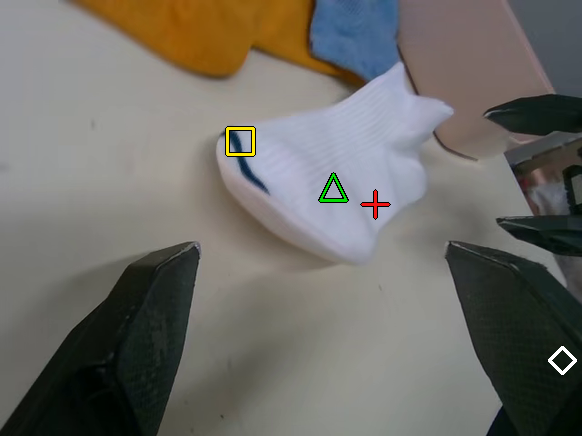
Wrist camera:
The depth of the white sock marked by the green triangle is 17.4 cm.
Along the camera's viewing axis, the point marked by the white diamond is 5.9 cm out.
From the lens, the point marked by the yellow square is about 13.8 cm away.
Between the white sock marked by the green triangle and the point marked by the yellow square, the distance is 5.6 cm.
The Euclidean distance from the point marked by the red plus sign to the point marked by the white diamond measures 15.4 cm.
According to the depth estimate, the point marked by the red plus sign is 20.9 cm from the camera.
